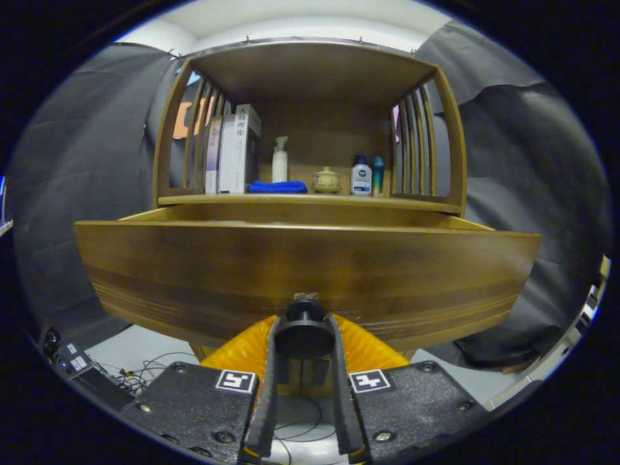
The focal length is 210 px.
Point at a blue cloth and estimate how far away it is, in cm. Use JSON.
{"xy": [292, 186], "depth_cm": 49.2}
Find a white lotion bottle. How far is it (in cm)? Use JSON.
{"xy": [280, 155], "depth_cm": 56.7}
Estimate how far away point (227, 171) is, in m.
0.463
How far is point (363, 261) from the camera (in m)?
0.136
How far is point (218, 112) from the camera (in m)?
0.442
